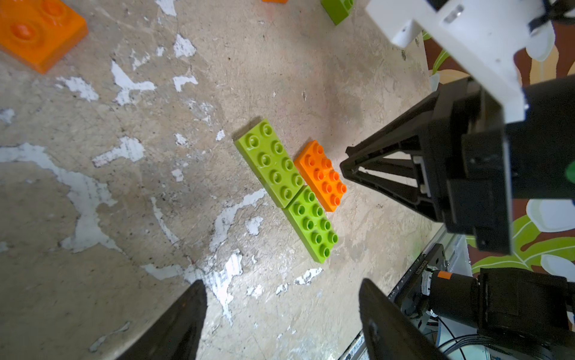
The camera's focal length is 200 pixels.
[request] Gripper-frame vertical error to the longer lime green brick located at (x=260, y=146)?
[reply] 3.7 cm up
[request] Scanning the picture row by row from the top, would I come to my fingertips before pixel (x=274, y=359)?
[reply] yes
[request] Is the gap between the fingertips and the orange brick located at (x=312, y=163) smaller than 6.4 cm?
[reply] no
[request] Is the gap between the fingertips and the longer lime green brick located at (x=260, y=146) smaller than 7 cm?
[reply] no
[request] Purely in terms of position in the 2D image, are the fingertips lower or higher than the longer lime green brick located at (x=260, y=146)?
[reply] lower
